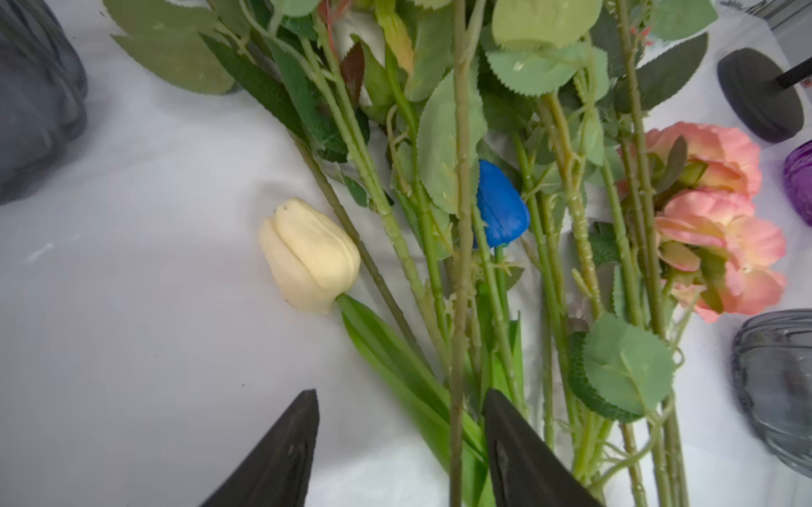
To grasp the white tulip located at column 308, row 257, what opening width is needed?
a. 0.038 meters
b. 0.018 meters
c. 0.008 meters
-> a.
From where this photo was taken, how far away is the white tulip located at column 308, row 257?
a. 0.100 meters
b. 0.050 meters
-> a.
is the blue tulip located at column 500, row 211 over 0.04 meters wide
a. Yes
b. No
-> b.
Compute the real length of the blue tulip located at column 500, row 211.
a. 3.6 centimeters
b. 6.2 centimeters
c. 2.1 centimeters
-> a.
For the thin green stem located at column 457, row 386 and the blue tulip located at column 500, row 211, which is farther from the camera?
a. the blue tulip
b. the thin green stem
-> a.
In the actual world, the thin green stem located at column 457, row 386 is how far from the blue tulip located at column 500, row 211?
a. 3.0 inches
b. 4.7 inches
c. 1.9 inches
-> a.
